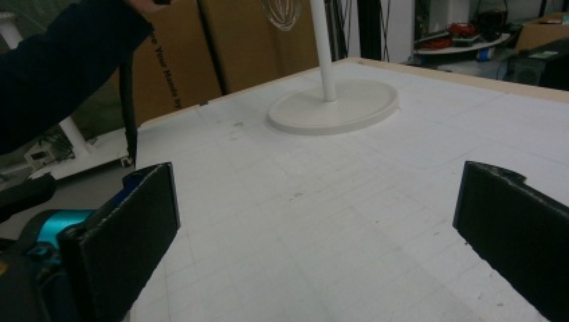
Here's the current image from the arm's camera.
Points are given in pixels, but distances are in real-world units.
Q: Please compute the straight-line distance between the point at (207, 188) and the point at (214, 61). A rough figure will do.
A: The 3D distance between the point at (207, 188) and the point at (214, 61) comes to 137 centimetres.
Q: Compare the depth of the point at (489, 51) and the point at (371, 112); which is closer to the camera?
A: In the comparison between the point at (489, 51) and the point at (371, 112), the closer to the camera is the point at (371, 112).
Q: dist the point at (489, 51) to the point at (157, 302)? A rough figure will do.
A: A straight line from the point at (489, 51) to the point at (157, 302) would be 271 centimetres long.
Q: Is the point at (207, 188) less than 77 centimetres out from the lens?
A: yes
Q: Does the point at (47, 61) lie beyond 20 centimetres of the camera?
A: yes
Q: So how far is the point at (371, 112) from the point at (218, 32)? A rough figure will do.
A: The distance separating the point at (371, 112) and the point at (218, 32) is roughly 127 centimetres.
Q: Say which is more distant from the camera: the point at (157, 302) or the point at (214, 61).
A: Of the pair the point at (157, 302) and the point at (214, 61), the one farther out is the point at (214, 61).
Q: What distance separates the point at (218, 32) from the camera? A rough figure will do.
A: The camera's distance to the point at (218, 32) comes out to 144 centimetres.
